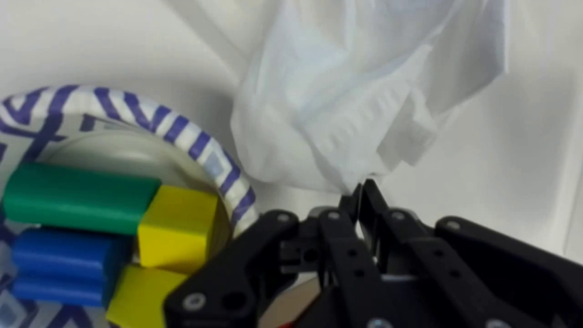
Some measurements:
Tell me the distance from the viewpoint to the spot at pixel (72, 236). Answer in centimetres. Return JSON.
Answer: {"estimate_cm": 15.1}
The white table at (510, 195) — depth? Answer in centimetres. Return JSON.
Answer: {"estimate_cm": 19.1}
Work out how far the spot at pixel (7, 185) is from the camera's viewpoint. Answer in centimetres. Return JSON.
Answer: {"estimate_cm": 14.6}
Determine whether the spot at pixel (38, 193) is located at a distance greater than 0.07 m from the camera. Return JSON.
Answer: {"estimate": true}
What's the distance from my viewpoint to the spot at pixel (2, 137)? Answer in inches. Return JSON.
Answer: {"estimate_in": 5.1}
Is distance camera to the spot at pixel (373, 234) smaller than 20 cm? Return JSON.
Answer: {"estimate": true}
